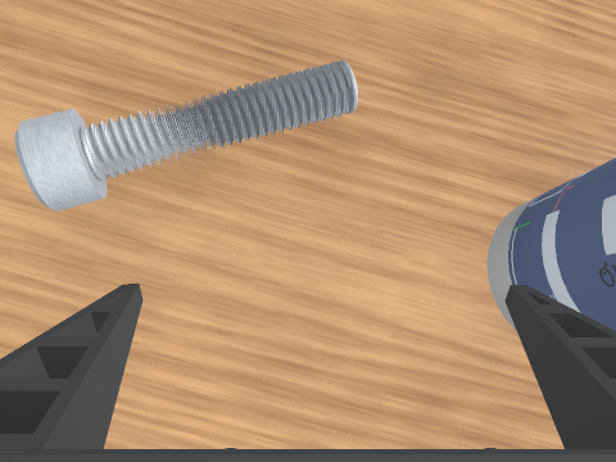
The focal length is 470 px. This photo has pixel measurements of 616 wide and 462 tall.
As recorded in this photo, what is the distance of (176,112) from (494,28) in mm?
143

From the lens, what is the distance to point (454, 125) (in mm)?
195

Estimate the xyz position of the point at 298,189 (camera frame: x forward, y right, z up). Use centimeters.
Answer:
(18.0, -0.4, 1.6)

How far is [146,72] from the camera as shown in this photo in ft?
0.599

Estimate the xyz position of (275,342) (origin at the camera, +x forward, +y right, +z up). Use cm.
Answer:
(16.6, -1.2, -3.9)

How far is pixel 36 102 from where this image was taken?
174mm

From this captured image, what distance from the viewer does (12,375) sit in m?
0.086

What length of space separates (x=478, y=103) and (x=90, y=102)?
0.156 meters

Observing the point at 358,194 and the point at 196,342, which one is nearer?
the point at 196,342

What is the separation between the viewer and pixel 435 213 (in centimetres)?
18.5

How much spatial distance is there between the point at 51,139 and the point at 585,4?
9.03 inches

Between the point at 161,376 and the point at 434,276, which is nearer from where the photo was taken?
the point at 161,376

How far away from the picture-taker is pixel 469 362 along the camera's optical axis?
17.3cm

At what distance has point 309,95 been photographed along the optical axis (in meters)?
0.164

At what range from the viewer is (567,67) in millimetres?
208

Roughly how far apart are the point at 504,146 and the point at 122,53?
6.24 inches
